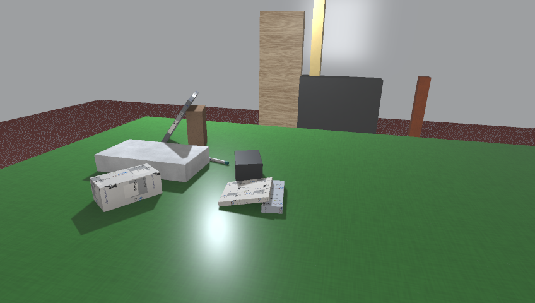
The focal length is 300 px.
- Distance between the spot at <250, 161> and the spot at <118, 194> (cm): 26.9
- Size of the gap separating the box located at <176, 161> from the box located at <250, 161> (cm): 7.7
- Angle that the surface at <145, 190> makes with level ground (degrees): 90
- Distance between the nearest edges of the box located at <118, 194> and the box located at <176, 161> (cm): 2.5
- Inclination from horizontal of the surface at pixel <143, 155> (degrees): 0
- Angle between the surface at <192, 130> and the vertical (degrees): 0
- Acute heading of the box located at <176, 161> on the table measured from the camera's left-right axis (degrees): 14
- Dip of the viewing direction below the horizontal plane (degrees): 20
